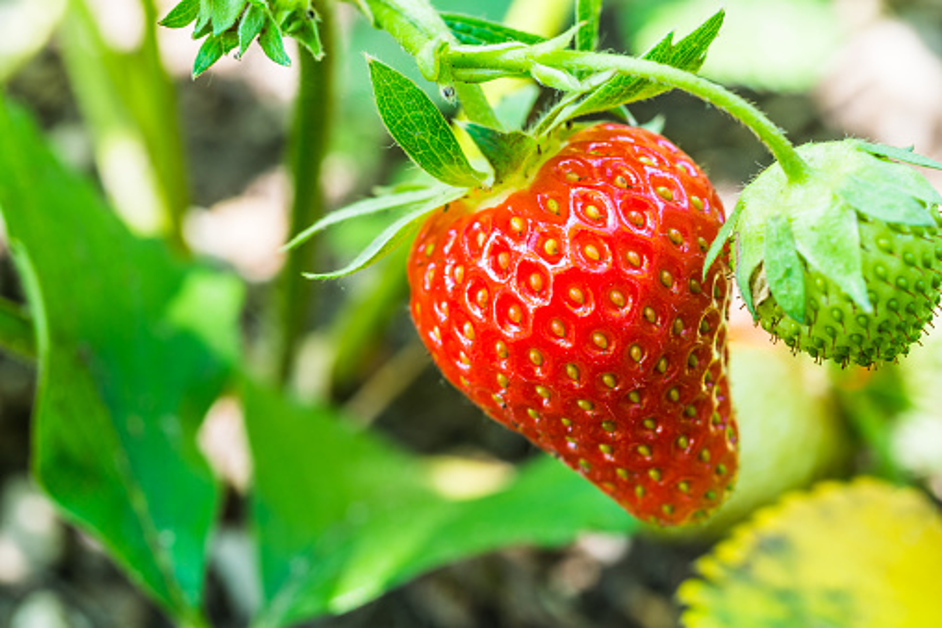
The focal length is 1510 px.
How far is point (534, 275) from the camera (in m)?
0.145
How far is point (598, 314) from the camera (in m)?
0.144
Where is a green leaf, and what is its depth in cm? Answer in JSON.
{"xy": [371, 210], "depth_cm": 14.7}
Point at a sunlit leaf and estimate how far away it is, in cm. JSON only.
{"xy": [394, 232], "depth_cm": 14.2}
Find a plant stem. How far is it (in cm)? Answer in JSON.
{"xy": [636, 69], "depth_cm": 12.9}
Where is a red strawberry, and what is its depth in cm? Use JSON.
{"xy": [594, 317], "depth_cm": 14.4}
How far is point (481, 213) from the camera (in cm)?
14.8
